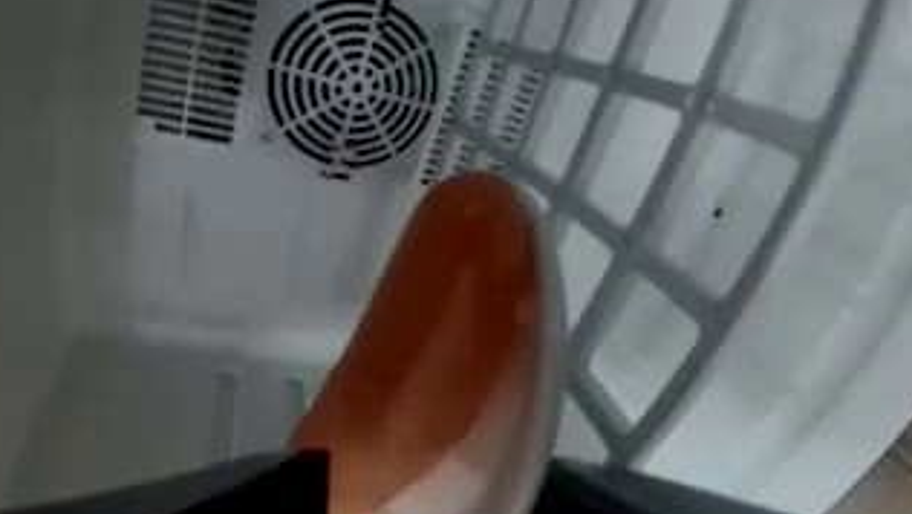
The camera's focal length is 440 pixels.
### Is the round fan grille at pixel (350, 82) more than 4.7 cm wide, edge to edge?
yes

